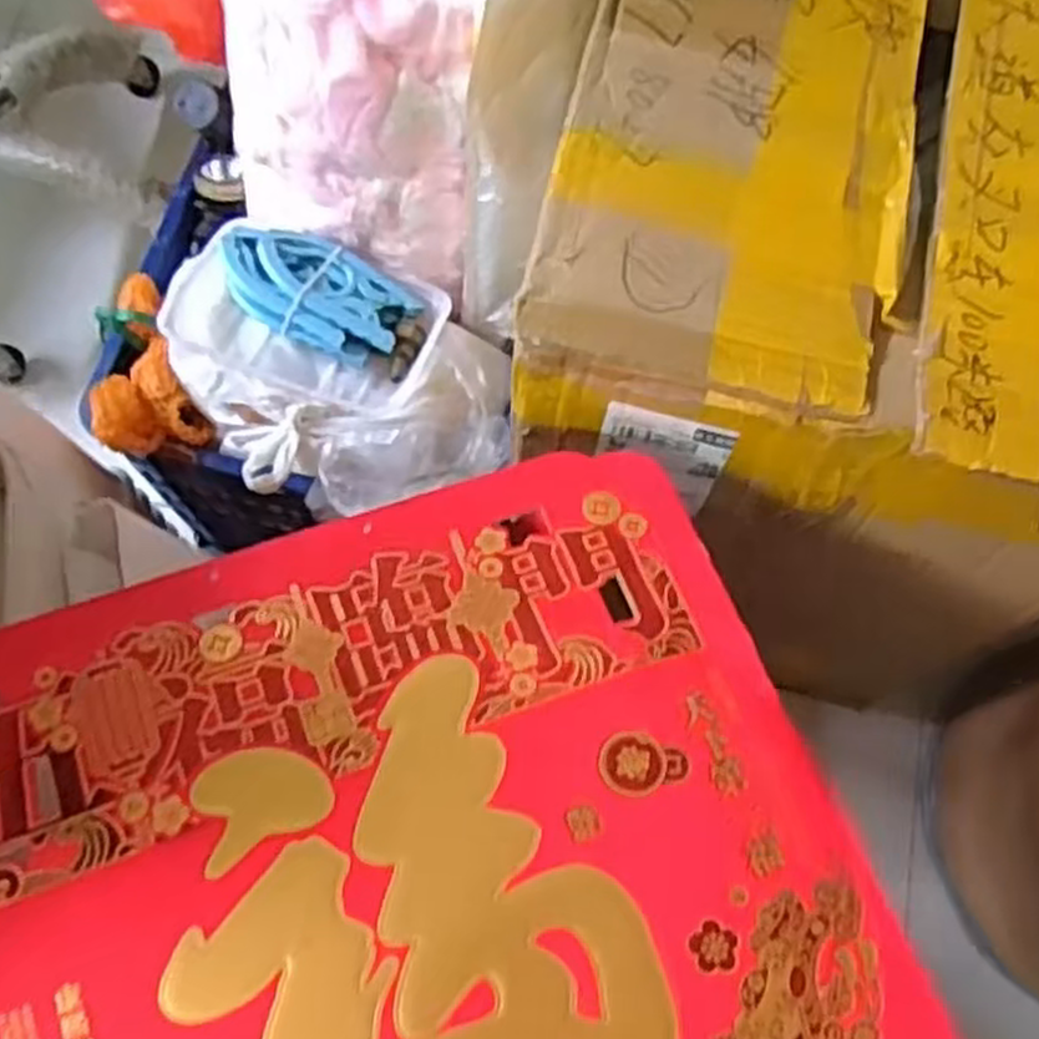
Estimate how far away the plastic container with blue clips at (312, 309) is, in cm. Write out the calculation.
Edge pixels: (187, 276), (432, 332)
Physical span ≈ 19.4 cm
Span in the image = √((432 - 187)² + (332 - 276)²) = 251 px
Focal length ≈ 960 px
Depth = focal length × physical span / span in the image = 960 × 19.4 / 251 = 74.2 cm
